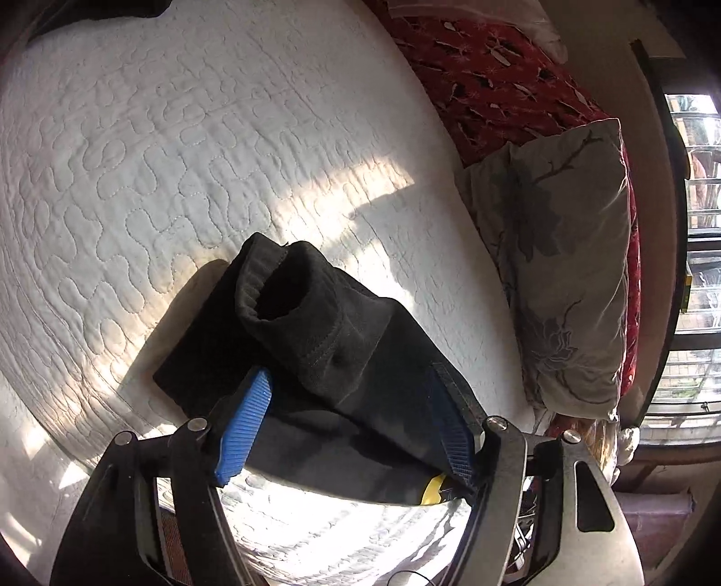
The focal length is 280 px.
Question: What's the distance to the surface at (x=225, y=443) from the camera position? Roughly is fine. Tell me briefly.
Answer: 65mm, roughly.

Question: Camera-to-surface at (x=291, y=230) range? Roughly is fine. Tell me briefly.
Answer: It's roughly 195mm from the lens.

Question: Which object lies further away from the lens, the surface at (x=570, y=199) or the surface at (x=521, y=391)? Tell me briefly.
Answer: The surface at (x=521, y=391), I'd say.

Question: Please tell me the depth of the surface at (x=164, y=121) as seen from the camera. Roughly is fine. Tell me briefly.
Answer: Maybe 130mm.

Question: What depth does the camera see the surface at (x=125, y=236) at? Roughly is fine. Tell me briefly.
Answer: Its depth is about 121mm.

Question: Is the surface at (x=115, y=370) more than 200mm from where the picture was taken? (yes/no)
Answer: no

